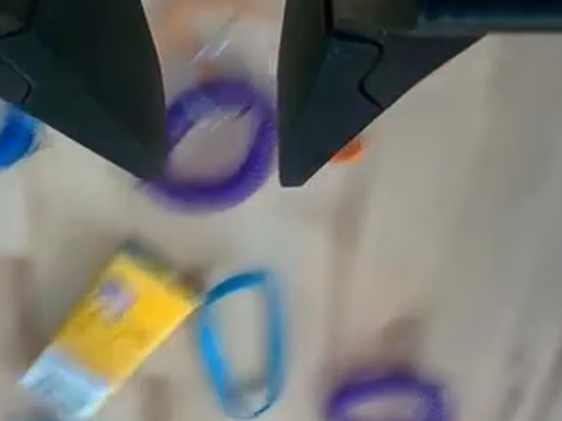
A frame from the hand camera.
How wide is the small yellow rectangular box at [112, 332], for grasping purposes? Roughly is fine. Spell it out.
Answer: Four centimetres
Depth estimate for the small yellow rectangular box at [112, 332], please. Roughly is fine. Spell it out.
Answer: Twenty-five centimetres
